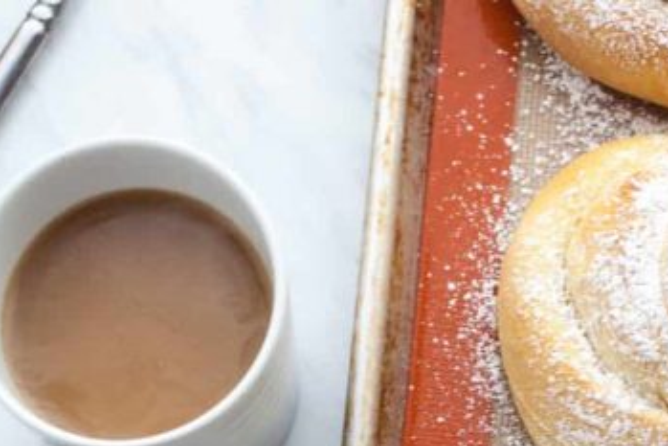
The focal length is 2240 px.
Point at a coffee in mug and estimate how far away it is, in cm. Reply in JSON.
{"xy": [133, 314], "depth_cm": 62.0}
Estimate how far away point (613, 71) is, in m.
0.648
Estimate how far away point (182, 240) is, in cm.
62.4
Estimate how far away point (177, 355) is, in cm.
61.8
